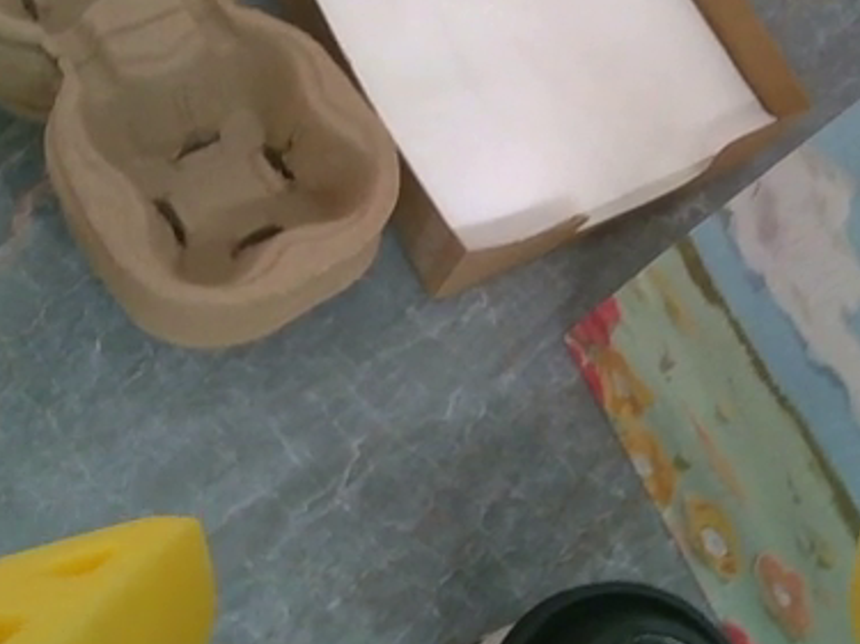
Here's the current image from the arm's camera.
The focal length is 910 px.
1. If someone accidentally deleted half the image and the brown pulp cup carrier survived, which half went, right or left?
right
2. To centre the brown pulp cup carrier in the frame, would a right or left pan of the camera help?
left
